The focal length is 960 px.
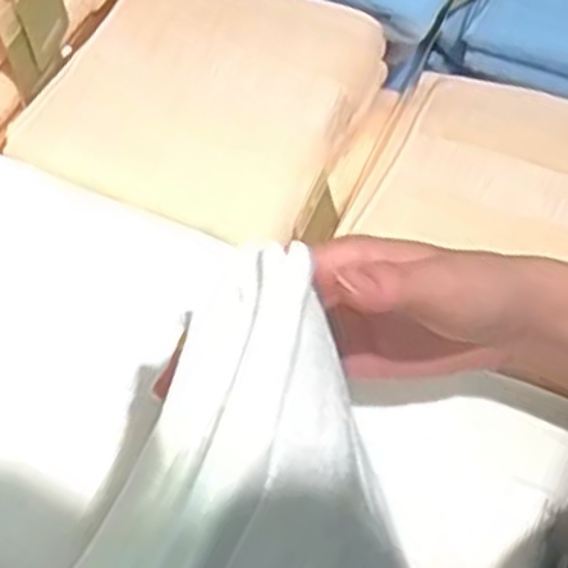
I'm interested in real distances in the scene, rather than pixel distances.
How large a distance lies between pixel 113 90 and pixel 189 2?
0.280 ft

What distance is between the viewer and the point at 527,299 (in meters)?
0.405

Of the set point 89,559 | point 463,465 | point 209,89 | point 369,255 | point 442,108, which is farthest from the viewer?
point 442,108

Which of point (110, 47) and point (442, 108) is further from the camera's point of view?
point (442, 108)

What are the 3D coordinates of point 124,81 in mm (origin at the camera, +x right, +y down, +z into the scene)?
(-89, -113, 526)

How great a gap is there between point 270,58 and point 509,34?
7.02 inches

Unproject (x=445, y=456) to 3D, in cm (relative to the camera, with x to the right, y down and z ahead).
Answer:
(7.5, 7.9, 46.9)

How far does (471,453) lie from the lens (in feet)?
1.549

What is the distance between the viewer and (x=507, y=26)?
0.633m

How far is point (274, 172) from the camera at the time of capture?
519mm

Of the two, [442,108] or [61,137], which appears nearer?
[61,137]

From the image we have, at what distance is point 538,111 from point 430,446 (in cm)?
24.3

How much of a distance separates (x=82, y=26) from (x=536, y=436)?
34.5 cm

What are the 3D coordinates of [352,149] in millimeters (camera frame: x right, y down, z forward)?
(45, -88, 630)

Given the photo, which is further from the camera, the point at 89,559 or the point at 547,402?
the point at 547,402

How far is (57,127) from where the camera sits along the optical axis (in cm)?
51.1

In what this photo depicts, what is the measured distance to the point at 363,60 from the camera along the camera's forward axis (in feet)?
1.845

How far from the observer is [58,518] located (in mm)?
404

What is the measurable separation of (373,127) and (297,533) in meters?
0.418

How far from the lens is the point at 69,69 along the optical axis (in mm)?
538

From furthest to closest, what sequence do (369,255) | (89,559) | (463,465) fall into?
(463,465) → (369,255) → (89,559)

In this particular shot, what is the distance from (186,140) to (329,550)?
285 mm

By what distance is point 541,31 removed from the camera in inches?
24.77
